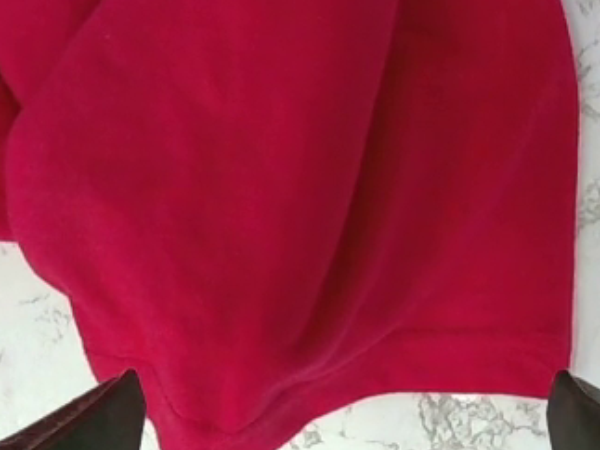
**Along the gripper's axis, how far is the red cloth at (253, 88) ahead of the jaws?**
6.1cm

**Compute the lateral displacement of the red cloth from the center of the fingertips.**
left 2.0cm

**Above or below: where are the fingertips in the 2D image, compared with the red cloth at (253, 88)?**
below

